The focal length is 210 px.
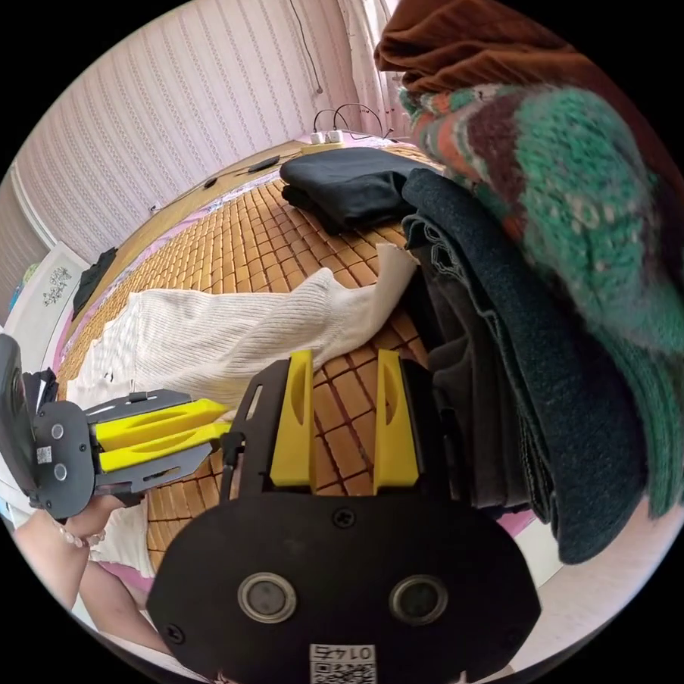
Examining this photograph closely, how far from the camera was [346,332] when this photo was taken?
7.39 inches

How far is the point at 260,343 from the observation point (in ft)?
0.582

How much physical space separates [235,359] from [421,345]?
0.529ft

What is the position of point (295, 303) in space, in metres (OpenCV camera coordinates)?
(-0.040, -0.034, 0.182)

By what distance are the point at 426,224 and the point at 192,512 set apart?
31.1cm

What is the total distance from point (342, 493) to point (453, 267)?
0.172 m

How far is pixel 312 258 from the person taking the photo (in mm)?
264

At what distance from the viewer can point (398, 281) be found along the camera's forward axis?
0.537ft

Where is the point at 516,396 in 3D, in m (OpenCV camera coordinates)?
(0.075, 0.022, 0.071)

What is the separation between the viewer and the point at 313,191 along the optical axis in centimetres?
23.7

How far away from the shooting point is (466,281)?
9.1cm

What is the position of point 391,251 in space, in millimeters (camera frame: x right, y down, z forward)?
(41, -76, 166)

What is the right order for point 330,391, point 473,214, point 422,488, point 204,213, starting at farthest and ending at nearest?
point 204,213 > point 330,391 > point 473,214 > point 422,488

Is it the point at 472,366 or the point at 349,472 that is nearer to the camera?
the point at 472,366

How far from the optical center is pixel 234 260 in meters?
0.314

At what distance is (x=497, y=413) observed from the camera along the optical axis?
0.085m

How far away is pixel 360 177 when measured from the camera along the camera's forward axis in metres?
0.212

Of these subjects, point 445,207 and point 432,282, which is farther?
point 432,282

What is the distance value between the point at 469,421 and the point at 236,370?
0.568ft

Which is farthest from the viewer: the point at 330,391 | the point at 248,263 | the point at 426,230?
the point at 248,263

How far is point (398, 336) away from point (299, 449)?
14.0cm

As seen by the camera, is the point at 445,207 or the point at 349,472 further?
the point at 349,472

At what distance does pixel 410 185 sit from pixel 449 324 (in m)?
0.092
